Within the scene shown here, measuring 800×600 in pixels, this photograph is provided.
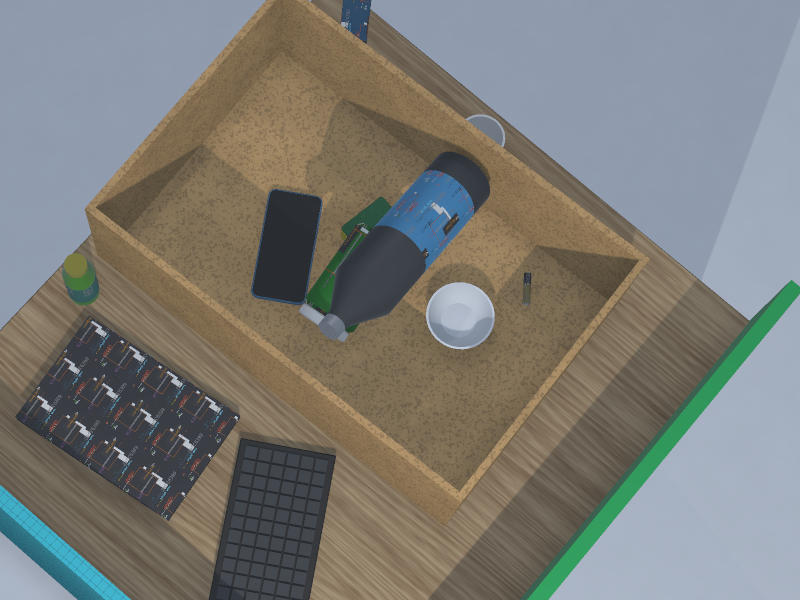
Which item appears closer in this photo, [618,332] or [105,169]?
[618,332]

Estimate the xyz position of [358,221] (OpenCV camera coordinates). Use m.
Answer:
(-0.057, -0.107, 2.723)

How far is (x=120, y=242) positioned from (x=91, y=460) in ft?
1.01

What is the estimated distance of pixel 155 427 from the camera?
2.66m

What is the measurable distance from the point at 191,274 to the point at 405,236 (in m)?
0.34

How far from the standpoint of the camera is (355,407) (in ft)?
8.86

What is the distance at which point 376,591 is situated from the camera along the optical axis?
2.65 m

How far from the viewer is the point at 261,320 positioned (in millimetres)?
2721

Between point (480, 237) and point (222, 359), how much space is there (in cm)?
39.6

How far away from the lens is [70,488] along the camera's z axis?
264.9 cm

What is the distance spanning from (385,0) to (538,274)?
1.22m

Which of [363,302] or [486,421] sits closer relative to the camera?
[363,302]

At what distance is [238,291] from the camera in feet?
8.95

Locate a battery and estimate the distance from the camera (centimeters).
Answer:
(527, 288), 274.8 centimeters

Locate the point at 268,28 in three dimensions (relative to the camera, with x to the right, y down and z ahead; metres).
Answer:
(-0.176, -0.363, 2.669)

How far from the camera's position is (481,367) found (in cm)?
272.7

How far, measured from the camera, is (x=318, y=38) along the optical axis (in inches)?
105.19
